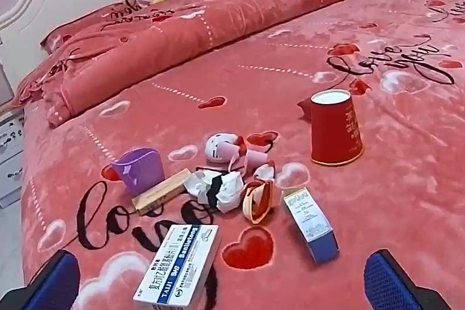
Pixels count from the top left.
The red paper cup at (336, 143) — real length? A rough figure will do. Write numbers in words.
Nine centimetres
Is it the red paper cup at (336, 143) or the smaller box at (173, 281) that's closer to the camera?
The smaller box
